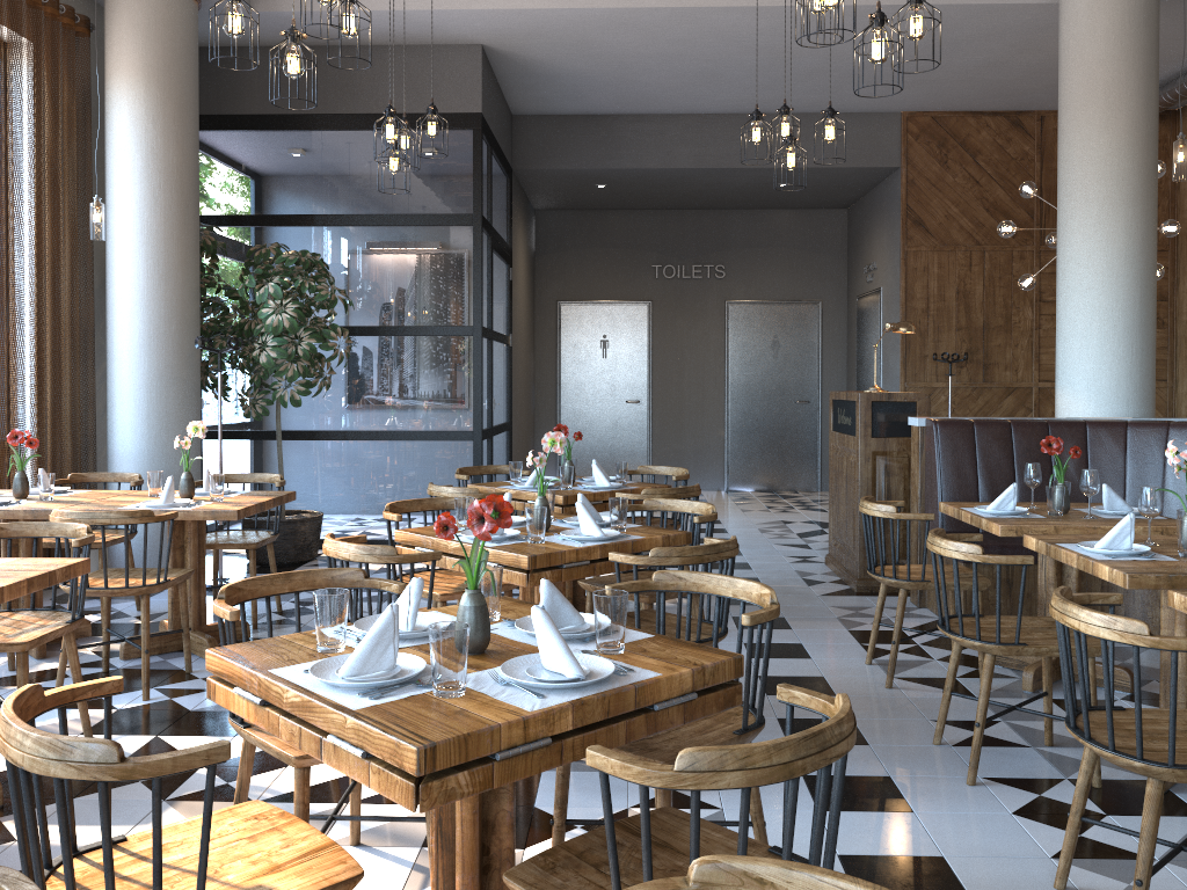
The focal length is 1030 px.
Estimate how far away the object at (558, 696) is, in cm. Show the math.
Edge pixels: (493, 635), (656, 675)
Physical size ≈ 34.0 cm
Size in pixels = √((656 - 493)² + (675 - 635)²) = 168 px
Depth = focal length · physical size / size in pixels = 1030 · 34.0 / 168 = 208.5 cm
